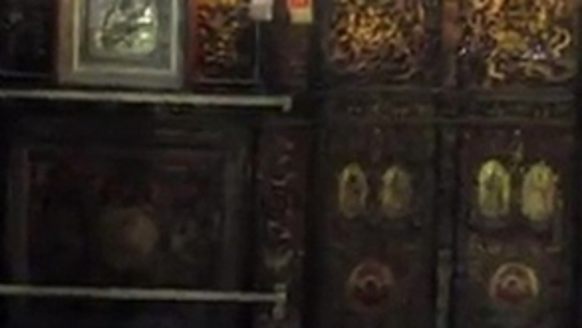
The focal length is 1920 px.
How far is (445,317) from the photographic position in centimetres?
663

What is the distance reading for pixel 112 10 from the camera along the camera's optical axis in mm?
6532

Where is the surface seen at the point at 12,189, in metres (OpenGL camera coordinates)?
(-0.94, -0.09, -6.64)

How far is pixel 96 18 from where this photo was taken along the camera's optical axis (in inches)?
257

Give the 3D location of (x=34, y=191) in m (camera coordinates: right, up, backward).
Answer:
(-0.87, -0.09, -6.64)

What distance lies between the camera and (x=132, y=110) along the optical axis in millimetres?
6601

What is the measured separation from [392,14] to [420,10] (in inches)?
3.8

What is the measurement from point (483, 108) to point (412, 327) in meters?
0.79

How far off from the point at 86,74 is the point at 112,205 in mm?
464

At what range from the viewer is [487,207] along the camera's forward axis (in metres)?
6.60

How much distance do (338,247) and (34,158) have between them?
1.08 metres

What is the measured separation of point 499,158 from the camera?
658 cm

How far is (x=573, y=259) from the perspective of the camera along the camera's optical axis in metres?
6.58

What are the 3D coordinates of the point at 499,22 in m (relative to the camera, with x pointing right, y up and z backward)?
(0.71, 0.48, -6.54)

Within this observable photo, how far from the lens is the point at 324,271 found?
6.64 m

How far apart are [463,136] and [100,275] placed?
133 cm

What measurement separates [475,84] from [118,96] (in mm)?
1212

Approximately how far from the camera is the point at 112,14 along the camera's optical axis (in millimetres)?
6537
